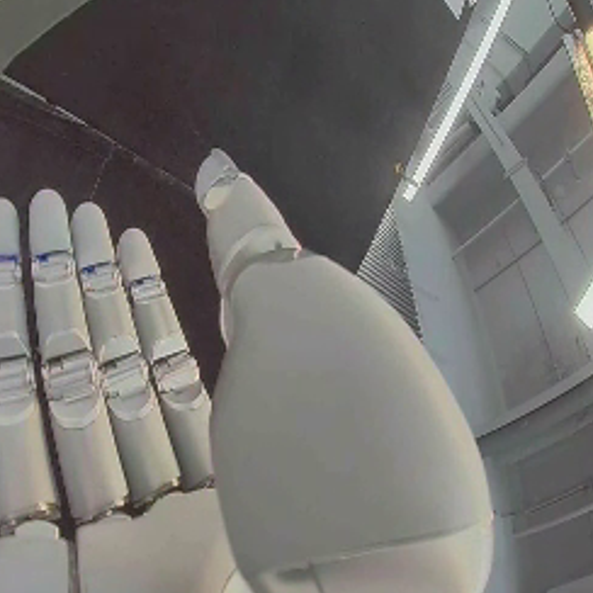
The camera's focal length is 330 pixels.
Is the spot at (397, 110) more in the foreground than the spot at (105, 98)? Answer yes or no.

no

closer one? the spot at (270, 98) / the spot at (100, 59)

spot at (100, 59)

Please tell me the depth of the spot at (329, 15) as seen from the camera. Report lengths in centimetres.

88.6

How much distance separates the camera from the spot at (154, 154) (centimetres)?

91.0

Is the spot at (302, 188) more than 60 centimetres from where the picture was taken? Answer yes or no.

yes

Distance from the spot at (105, 98) to the spot at (154, 154) (centimetres)?

20.6

